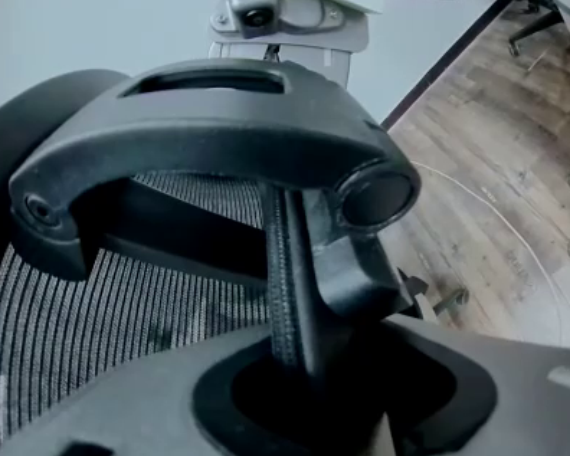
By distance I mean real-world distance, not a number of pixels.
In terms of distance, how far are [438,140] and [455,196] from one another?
352 mm

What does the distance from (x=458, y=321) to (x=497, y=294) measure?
19.8 centimetres

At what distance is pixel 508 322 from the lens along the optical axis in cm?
50.3

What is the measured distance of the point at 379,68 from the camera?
3.147 ft

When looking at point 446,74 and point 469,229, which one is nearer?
point 469,229

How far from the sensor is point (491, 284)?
0.596 meters

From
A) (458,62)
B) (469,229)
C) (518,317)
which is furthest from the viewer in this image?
(458,62)

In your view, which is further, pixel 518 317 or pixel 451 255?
pixel 451 255

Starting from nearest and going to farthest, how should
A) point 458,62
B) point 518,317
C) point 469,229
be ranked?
1. point 518,317
2. point 469,229
3. point 458,62

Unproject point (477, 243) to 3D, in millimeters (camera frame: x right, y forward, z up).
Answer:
(779, 676, -77)

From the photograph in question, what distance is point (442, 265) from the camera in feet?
2.625

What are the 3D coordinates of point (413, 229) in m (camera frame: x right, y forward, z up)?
(0.646, 0.970, -0.013)

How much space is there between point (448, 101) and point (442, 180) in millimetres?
498

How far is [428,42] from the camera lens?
81.5 centimetres

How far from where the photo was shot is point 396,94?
1.067 meters

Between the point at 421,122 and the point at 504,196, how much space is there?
66.9 centimetres

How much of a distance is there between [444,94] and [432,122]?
0.667ft

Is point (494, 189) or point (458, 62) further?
point (458, 62)

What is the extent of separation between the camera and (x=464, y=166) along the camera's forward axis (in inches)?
30.35

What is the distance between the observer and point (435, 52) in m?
0.850

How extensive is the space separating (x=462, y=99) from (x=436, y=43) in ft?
1.335

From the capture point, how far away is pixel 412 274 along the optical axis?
92.7 centimetres

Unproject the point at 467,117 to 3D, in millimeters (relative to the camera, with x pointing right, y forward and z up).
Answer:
(897, 771, 565)
